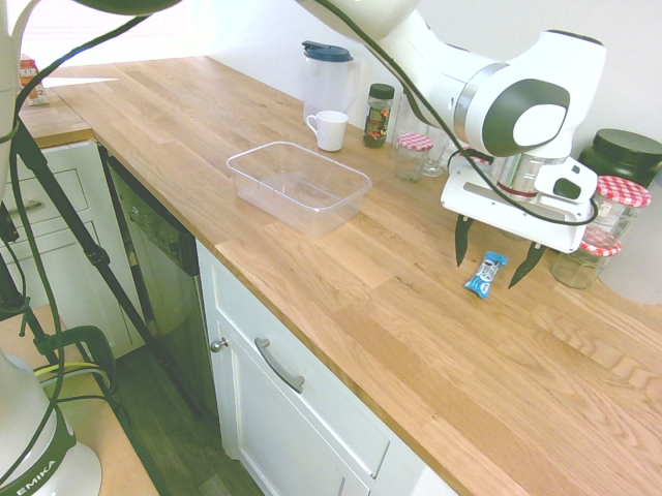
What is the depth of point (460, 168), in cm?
57.9
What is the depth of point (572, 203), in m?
0.502
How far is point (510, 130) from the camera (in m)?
0.415
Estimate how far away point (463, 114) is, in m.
0.440
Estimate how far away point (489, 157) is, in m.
0.560
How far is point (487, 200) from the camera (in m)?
0.575
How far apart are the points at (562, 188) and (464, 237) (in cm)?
16.4
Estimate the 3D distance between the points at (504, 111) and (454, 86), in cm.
7.2
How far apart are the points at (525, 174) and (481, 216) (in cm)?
10.2
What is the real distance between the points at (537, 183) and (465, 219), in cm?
13.0
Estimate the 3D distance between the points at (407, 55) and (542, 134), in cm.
17.1
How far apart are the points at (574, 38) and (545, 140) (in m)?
0.104
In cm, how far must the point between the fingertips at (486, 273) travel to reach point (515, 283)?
4.8
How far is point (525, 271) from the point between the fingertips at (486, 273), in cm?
6.6
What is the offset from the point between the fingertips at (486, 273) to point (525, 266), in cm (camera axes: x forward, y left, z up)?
-5.7, -3.6, 1.4
